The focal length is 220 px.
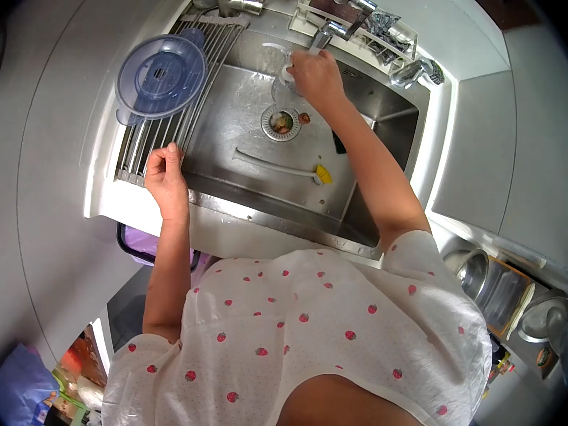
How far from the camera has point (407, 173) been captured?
0.430 metres

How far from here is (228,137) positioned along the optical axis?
567mm

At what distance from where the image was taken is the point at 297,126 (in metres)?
0.588

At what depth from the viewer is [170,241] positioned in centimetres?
28.6

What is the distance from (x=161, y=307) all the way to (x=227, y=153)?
43.8 cm

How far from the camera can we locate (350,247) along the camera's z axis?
45.1 cm

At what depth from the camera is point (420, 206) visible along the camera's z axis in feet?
0.862

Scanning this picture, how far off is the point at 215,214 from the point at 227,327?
24.7 centimetres

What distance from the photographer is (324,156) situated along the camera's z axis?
61.6 cm

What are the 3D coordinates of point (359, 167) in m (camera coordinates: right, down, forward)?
(0.106, -0.063, 0.290)

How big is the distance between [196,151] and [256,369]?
0.566 meters

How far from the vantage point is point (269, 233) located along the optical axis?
42.0 centimetres

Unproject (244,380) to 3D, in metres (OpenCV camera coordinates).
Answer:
(-0.031, 0.136, 0.138)

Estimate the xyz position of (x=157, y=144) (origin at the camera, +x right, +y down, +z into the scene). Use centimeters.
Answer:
(-23.2, -13.1, 34.4)

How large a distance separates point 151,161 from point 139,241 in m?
0.382

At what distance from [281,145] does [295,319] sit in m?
0.502

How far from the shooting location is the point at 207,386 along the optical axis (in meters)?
0.132
